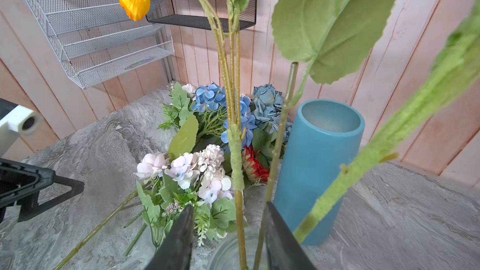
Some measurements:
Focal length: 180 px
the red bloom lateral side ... right
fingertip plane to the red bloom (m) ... 0.20
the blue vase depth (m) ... 0.19
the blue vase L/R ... right
